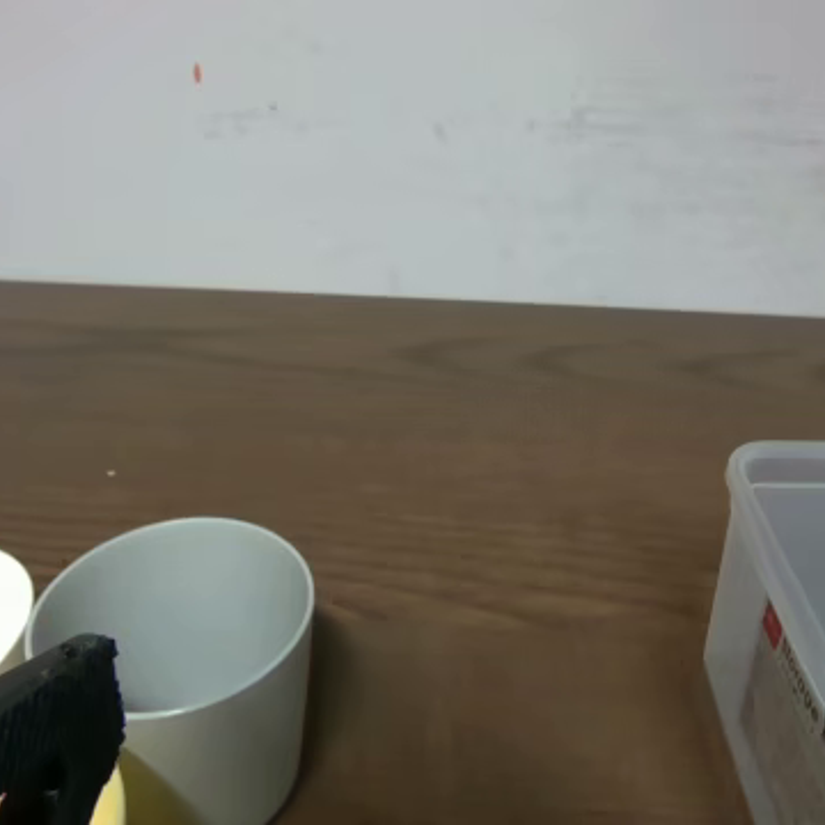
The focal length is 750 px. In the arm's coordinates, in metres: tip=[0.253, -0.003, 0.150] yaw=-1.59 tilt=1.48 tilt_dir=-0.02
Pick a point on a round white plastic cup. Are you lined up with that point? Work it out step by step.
Round white plastic cup: at (193, 587)
Where the gripper would land if lowered straight down: below the image
Offset right in the image ≈ -0.088 m
Offset up in the image ≈ 0.120 m
Image right, in the arm's axes = (cos(yaw), sin(yaw)) = (cos(-1.59), sin(-1.59)) = (-0.019, -1.000)
Image up, in the arm's axes = (-sin(yaw), cos(yaw)) = (1.000, -0.019)
Move = offset right × image right + offset up × image up = -0.088 × (-0.019, -1.000) + 0.120 × (1.000, -0.019) = (0.122, 0.086) m
New position = tip + move = (0.253, -0.003) + (0.122, 0.086) = (0.375, 0.083) m
Distance to move = √(0.122² + 0.086²) = 0.149 m
Lined up (within 0.02 m)? 0.149 ≥ 0.02, so no
